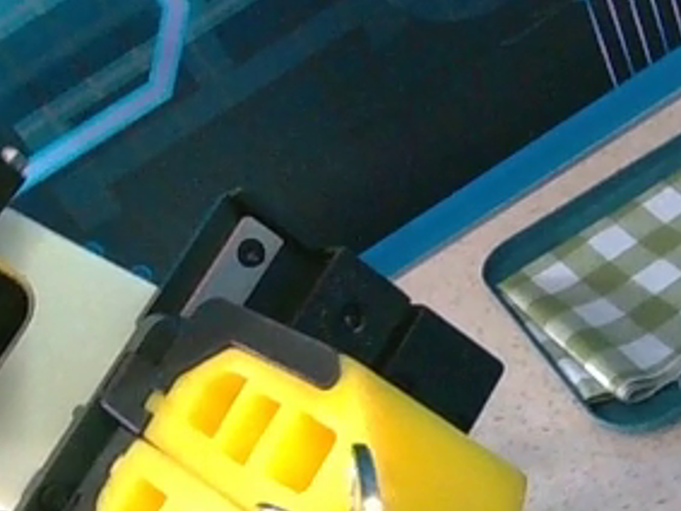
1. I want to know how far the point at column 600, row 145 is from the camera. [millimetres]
Approx. 762mm
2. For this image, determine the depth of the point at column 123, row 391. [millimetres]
Approx. 157mm
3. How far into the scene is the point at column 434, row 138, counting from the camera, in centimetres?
Approx. 79.9cm
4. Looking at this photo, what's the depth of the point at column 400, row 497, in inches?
Approx. 4.4in
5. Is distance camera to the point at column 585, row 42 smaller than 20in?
Nope
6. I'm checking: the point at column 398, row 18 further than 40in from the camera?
Nope
